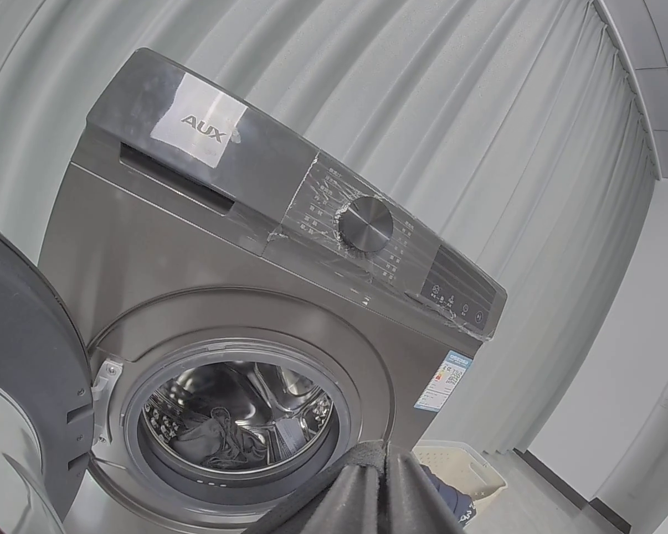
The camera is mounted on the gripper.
**What distance is the spot at (476, 179) from the camera at? No need to be exact.**
about 980 millimetres

**I need the actual distance from the spot at (367, 278) to the spot at (425, 66), not the on-screen one. No need to be exact.**
about 888 millimetres

**How far apart, point to point, are the spot at (618, 187) and the spot at (476, 179)? No need to be exact.**
about 1434 millimetres

**I'm wondering how far the spot at (542, 103) is from the spot at (314, 445). No need to be exact.**
about 1540 millimetres

**the spot at (542, 103) further from lens than the spot at (367, 278)
Answer yes or no.**
yes

**How much distance separates the camera from the spot at (403, 442)? No need to be exact.**
about 429 millimetres

